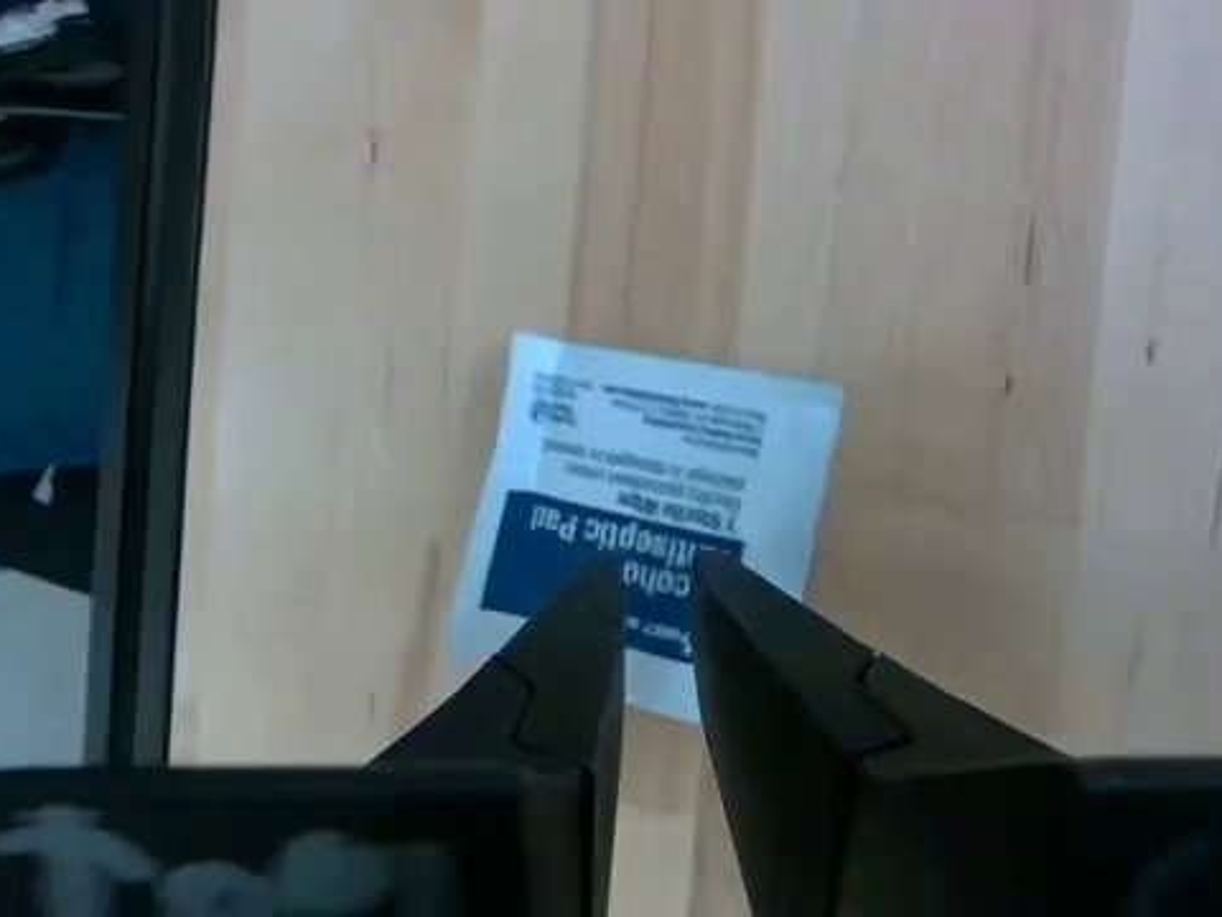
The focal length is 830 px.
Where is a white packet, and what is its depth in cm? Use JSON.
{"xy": [663, 454], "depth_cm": 11.8}
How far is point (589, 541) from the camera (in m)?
0.121
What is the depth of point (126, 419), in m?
0.150
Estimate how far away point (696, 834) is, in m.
0.116
